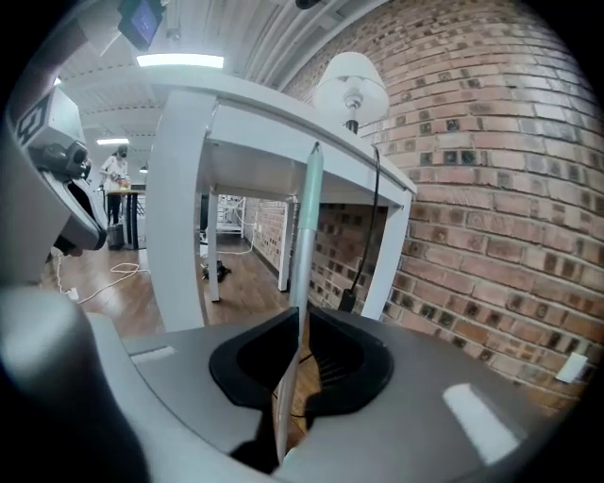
Estimate the camera's range to the spot at x=393, y=229.
(A) 38 cm
(B) 63 cm
Answer: A
Estimate the camera's range to the spot at x=394, y=165.
(A) 13 cm
(B) 3 cm
(C) 27 cm
(D) 6 cm
Answer: C
Estimate the camera's range to the spot at x=381, y=178.
(A) 27 cm
(B) 8 cm
(C) 15 cm
Answer: A
Estimate the camera's range to the spot at x=275, y=150.
(A) 15 cm
(B) 31 cm
(C) 3 cm
(D) 7 cm
Answer: A
Estimate the camera's range to the spot at x=422, y=225.
(A) 38 cm
(B) 26 cm
Answer: A
